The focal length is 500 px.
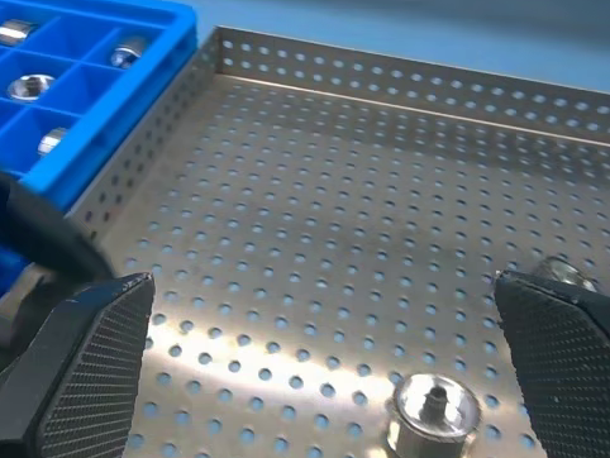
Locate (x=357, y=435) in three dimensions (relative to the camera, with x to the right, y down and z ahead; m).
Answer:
(0.025, 0.101, 0.245)

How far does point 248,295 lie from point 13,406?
241 mm

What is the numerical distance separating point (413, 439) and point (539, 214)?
0.22 meters

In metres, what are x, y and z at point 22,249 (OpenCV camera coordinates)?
(-0.126, 0.009, 0.213)

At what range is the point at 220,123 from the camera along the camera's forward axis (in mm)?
414

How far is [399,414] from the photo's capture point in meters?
0.23

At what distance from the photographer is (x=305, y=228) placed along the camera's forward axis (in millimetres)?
342

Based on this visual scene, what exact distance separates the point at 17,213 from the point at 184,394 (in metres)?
0.12

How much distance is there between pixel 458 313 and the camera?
307 mm

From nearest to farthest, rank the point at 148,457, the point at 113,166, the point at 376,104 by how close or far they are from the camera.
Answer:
the point at 148,457 < the point at 113,166 < the point at 376,104

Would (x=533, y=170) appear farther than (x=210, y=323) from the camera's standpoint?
Yes

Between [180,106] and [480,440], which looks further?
[180,106]

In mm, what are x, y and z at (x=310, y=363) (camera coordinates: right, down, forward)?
(3, 72, 269)

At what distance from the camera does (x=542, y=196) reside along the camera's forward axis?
38.4 centimetres

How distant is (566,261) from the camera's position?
34.2 cm

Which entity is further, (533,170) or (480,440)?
(533,170)

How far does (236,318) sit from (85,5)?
34.0 cm

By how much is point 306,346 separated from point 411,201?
0.15 m

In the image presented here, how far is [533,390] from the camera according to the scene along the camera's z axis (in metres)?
0.09

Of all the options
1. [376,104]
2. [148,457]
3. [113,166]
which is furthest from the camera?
[376,104]

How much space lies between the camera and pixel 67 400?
6.2 centimetres

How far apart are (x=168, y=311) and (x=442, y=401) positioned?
0.15 m

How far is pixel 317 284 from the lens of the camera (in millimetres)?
311
